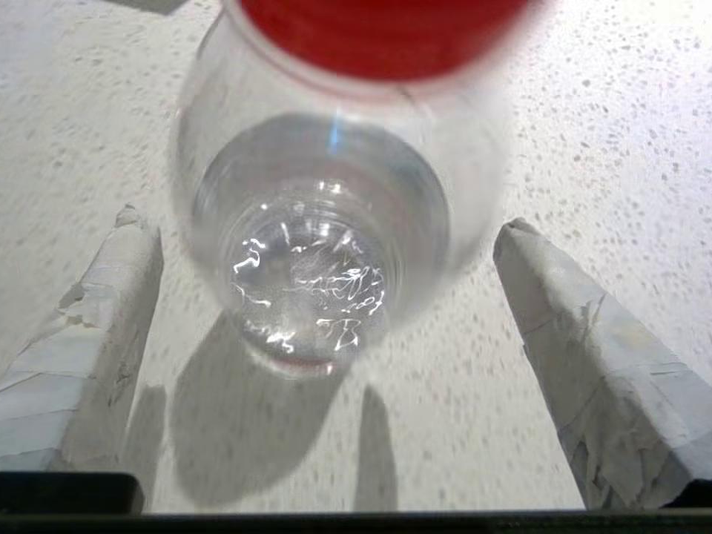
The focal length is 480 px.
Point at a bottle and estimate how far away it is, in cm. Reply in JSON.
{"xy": [307, 271], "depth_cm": 20.2}
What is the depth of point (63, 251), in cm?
22.1
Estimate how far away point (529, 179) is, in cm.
23.6
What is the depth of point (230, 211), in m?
0.210
